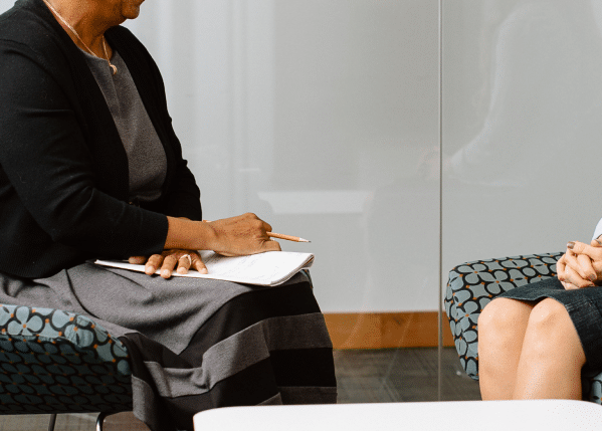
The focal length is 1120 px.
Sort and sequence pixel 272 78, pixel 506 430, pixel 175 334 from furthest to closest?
pixel 272 78
pixel 175 334
pixel 506 430

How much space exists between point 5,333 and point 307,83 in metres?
1.48

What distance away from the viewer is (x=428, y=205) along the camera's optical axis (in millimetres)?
3481

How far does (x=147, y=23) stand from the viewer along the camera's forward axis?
11.1 feet

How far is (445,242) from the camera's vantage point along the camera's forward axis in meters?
3.50

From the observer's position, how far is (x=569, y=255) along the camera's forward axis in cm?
244

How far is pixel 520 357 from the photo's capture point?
91.7 inches

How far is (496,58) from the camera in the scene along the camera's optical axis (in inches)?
134

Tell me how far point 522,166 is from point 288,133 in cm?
73

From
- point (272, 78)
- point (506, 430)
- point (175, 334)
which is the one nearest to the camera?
point (506, 430)

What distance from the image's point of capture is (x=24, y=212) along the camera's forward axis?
8.13ft

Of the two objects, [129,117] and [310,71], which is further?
[310,71]

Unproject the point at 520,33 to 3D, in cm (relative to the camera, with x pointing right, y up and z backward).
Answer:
(68, 56, -340)

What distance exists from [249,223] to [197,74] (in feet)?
3.08

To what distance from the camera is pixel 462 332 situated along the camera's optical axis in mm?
2535

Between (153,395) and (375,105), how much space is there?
1442 millimetres

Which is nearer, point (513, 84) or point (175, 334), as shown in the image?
point (175, 334)

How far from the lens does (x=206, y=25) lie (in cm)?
338

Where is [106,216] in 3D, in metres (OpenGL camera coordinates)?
(-0.41, 0.00, -2.40)

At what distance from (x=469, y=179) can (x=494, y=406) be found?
171cm

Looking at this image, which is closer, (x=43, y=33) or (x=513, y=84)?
(x=43, y=33)

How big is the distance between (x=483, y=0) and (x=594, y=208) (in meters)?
0.74

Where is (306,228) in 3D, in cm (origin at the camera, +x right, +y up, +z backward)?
(2, -4, -349)
